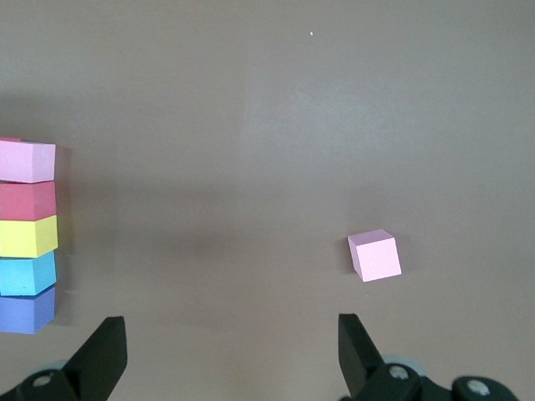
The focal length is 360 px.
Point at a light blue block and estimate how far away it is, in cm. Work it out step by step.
Position in the image: (23, 276)
Edges: (25, 259), (30, 295)
Span in the image = √((30 − 25)² + (295 − 259)²) = 36 px
Actual span ≈ 6.0 cm
Distance = focal length × actual span ÷ span in the image = 360 × 6.0 ÷ 36 = 60.0 cm
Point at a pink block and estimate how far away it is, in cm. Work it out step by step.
Position in the image: (375, 256)
Edges: (370, 232), (379, 278)
Span in the image = √((379 − 370)² + (278 − 232)²) = 47 px
Actual span ≈ 7.5 cm
Distance = focal length × actual span ÷ span in the image = 360 × 7.5 ÷ 47 = 57.4 cm
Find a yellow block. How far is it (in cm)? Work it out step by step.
Position in the image: (21, 239)
Edges: (26, 221), (30, 257)
Span in the image = √((30 − 26)² + (257 − 221)²) = 36 px
Actual span ≈ 5.7 cm
Distance = focal length × actual span ÷ span in the image = 360 × 5.7 ÷ 36 = 57.0 cm
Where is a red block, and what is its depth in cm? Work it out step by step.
Position in the image: (21, 202)
Edges: (26, 183), (27, 219)
Span in the image = √((27 − 26)² + (219 − 183)²) = 36 px
Actual span ≈ 5.8 cm
Distance = focal length × actual span ÷ span in the image = 360 × 5.8 ÷ 36 = 58.0 cm
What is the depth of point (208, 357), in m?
0.65
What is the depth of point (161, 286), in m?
0.64
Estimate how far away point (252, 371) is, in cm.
65.0
